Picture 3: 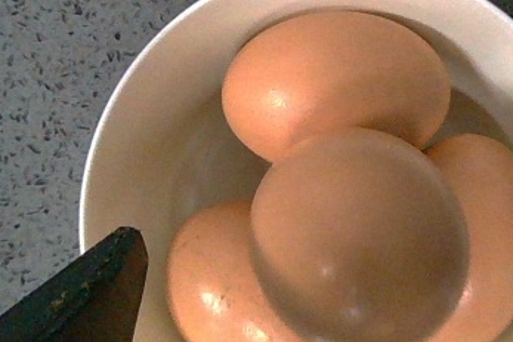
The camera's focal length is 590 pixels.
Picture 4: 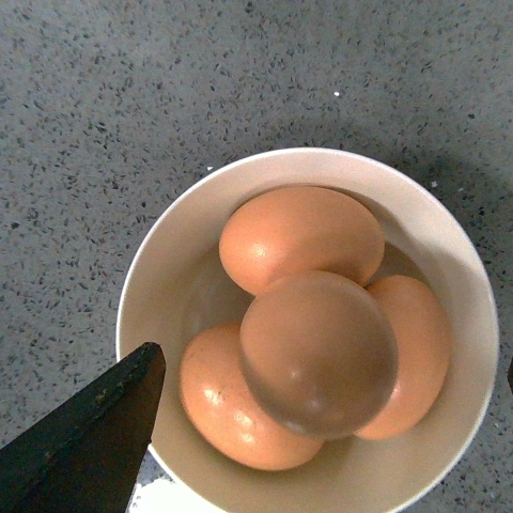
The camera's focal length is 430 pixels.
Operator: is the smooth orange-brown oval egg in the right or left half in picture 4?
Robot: right
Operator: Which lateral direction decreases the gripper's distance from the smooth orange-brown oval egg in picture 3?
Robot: right
